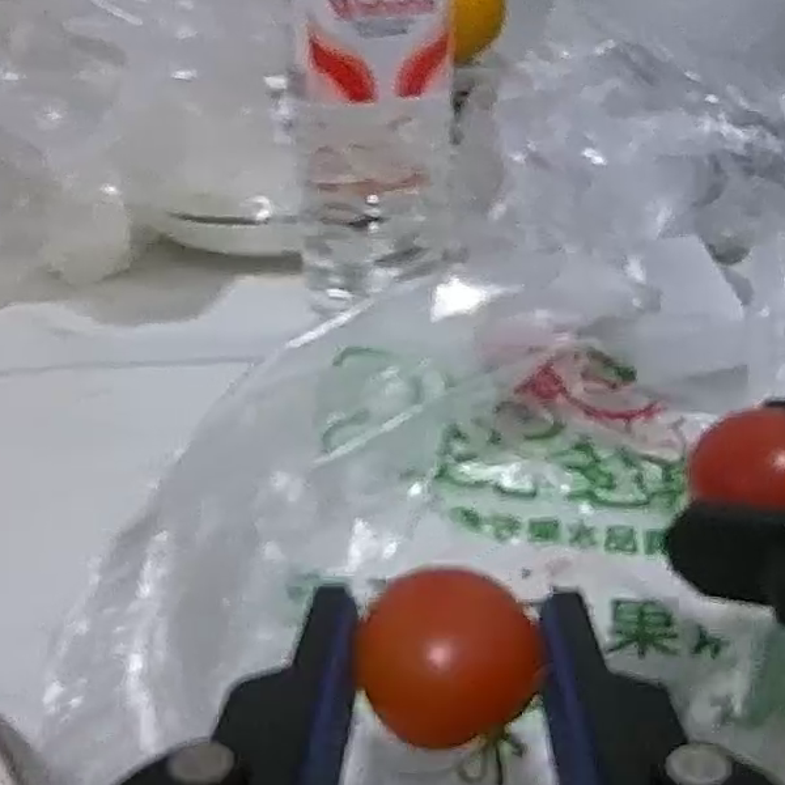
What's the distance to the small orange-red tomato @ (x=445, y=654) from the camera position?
About 106 millimeters.
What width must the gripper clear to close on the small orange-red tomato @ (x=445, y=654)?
About 25 millimeters.
